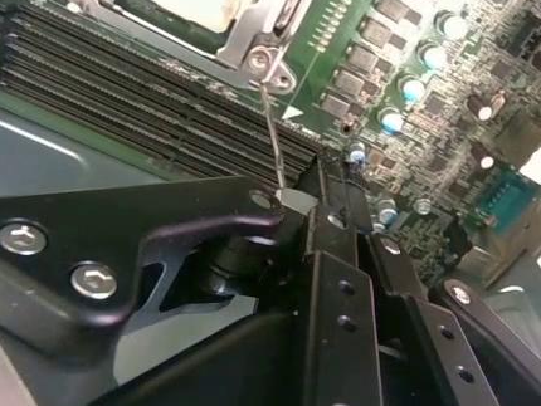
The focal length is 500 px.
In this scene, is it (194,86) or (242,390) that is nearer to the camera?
(242,390)

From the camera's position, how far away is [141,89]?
20.0 centimetres

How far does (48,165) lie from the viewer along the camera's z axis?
20.6cm

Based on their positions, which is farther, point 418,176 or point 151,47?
point 418,176

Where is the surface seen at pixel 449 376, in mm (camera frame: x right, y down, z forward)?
(29, 28, 78)

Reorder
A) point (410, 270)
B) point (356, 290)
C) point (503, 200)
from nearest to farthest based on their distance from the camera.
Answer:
point (356, 290) < point (410, 270) < point (503, 200)

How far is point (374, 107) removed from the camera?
201 millimetres

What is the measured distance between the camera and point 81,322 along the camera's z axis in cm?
6.5

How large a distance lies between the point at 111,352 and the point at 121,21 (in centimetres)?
14.7

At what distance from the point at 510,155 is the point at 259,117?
10.1cm

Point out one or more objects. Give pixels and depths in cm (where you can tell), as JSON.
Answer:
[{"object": "thin wire locking lever", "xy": [273, 140]}, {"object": "screw", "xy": [262, 60], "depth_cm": 18.9}]

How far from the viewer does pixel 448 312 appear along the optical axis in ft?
0.322

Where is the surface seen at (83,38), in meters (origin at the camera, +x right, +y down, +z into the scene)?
(-0.069, -0.061, 0.190)

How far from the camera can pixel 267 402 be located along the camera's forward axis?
69mm

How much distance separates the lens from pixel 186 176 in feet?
0.722

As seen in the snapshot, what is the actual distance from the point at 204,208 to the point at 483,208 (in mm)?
162

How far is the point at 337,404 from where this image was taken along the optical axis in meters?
0.064

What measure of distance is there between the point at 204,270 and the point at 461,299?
58mm
